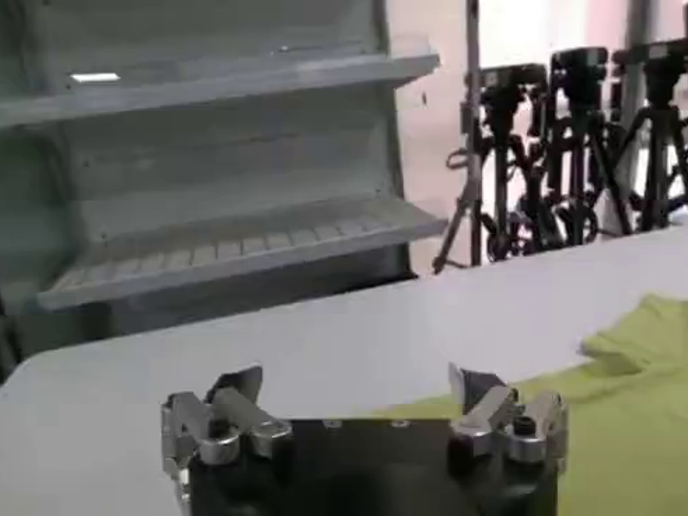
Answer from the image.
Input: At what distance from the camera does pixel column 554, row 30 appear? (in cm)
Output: 164.7 centimetres, roughly.
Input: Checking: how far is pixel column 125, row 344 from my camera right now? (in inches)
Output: 20.8 inches from the camera.
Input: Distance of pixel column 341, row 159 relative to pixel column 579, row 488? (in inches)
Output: The distance is about 45.8 inches.
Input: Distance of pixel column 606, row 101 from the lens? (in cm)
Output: It's roughly 154.0 centimetres from the lens.
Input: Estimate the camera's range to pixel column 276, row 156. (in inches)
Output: That's 51.2 inches.
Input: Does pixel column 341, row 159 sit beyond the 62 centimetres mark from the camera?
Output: yes
